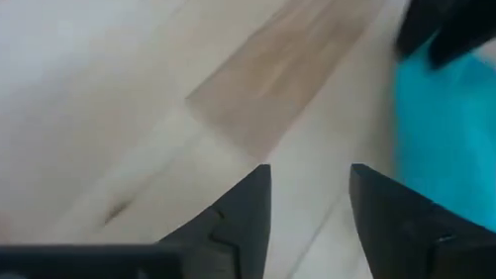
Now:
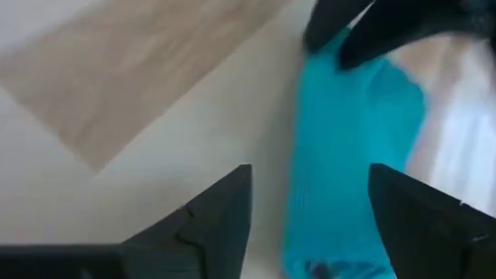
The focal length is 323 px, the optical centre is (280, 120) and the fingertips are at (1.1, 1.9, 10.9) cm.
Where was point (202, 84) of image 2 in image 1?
[316, 98]
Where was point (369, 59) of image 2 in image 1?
[456, 58]
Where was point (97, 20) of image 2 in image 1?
[242, 57]
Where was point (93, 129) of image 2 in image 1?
[250, 137]
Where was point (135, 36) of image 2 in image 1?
[266, 66]
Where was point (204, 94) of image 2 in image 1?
[319, 106]
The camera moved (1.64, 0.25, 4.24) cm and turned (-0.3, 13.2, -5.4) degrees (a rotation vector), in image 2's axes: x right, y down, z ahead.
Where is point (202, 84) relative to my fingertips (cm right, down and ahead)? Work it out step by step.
Same point in image 1: (316, 98)
Lens distortion: small
Without the rotation = (316, 98) rotated by (0.3, -13.2, 5.4) degrees = (243, 96)
Disparity in x = 243 − 202 = 41 px
Pixels from centre = 243 − 280 = -37 px
Depth = (focal length × move right − pixels from centre × move ahead) / disparity = (323 × 1.64 − (-37) × 4.24) / 41 = (529.72 − (-156.88)) / 41 = 686.6 / 41 = 16.7 cm
Right of the camera = (x − centre x) × depth / focal length = (202 − 280) × 16.7 / 323 = -4.0 cm
Down from the camera = (y − centre y) × depth / focal length = (84 − 120) × 16.7 / 323 = -1.9 cm
Offset = (right, down, depth) − fingertips = (-4.0, -1.9, 16.7) − (1.1, 1.9, 10.9) = (-5.1, -3.8, 5.8) cm
If I closed now, would that point be between the fingertips? no
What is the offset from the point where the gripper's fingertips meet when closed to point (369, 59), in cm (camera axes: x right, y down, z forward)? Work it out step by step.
Same point in image 1: (456, 58)
Lens distortion: small
Without the rotation = (456, 58) rotated by (0.3, -13.2, 5.4) degrees = (374, 74)
Disparity in y = 74 − 59 = 15 px
Pixels from centre = 74 − 120 = -46 px
Depth = (focal length × move down − pixels from centre × move ahead) / disparity = (323 × 0.25 − (-46) × 4.24) / 15 = (80.75 − (-195.04)) / 15 = 275.79 / 15 = 18.4 cm
Right of the camera = (x − centre x) × depth / focal length = (369 − 280) × 18.4 / 323 = 5.1 cm
Down from the camera = (y − centre y) × depth / focal length = (59 − 120) × 18.4 / 323 = -3.5 cm
Offset = (right, down, depth) − fingertips = (5.1, -3.5, 18.4) − (1.1, 1.9, 10.9) = (4.0, -5.4, 7.5) cm
If I closed now, would that point be between the fingertips? no
